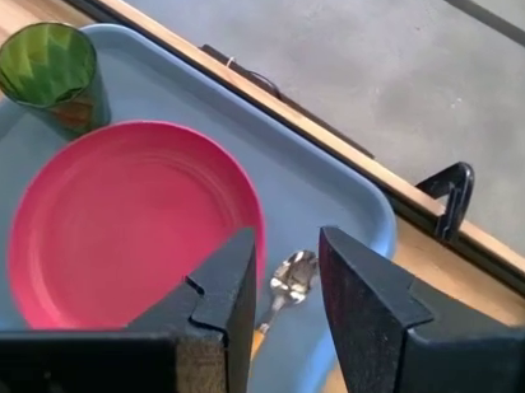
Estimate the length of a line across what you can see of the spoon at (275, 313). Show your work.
Actual span ≈ 12.1 cm
Edge pixels: (254, 356), (307, 250)
Span in pixels = sqrt((307 - 254)^2 + (356 - 250)^2) = 119 px
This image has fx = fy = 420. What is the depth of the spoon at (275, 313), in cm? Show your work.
Distance from the camera = focal length * actual span / span in pixels = 420 * 12.1 / 119 = 42.7 cm
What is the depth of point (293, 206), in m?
0.472
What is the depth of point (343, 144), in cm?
49.6
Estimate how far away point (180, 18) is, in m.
1.536
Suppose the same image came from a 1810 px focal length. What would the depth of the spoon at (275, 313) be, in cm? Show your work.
Distance from the camera = focal length * actual span / span in pixels = 1810 * 12.1 / 119 = 184.0 cm
